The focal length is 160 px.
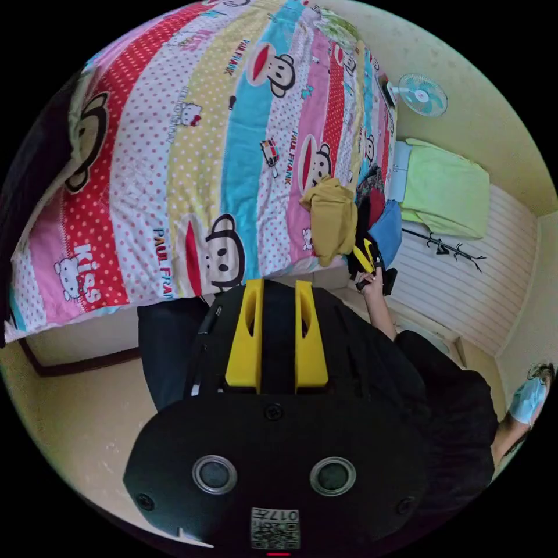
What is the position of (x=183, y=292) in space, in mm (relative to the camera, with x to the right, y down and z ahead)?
(-201, 15, 304)

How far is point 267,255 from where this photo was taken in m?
0.420

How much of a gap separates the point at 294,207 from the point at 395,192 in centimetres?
171.8

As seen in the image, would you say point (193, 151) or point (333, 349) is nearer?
point (333, 349)

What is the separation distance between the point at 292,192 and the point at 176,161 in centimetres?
29.7

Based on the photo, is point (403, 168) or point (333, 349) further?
point (403, 168)

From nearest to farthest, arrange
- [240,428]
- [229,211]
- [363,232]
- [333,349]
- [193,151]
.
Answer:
[240,428] < [333,349] < [193,151] < [229,211] < [363,232]

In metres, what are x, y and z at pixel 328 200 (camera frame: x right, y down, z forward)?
(0.140, -0.246, 0.432)

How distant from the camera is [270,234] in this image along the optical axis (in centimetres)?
41.1

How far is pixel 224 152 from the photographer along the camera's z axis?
244 millimetres

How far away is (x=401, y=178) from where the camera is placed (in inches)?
49.41

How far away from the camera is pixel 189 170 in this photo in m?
0.220

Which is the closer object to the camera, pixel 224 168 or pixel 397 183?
pixel 224 168

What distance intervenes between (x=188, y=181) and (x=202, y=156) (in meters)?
0.054

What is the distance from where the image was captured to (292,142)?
1.099 ft

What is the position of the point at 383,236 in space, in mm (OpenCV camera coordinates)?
(429, -199, 589)

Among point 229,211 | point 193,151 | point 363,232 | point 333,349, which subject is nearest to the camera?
point 333,349

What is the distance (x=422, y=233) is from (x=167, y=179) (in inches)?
92.29

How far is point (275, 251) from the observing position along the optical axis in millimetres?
428

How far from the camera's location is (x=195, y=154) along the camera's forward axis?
0.698 feet

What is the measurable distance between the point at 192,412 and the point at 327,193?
52.7 centimetres

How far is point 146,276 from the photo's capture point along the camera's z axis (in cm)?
23.8
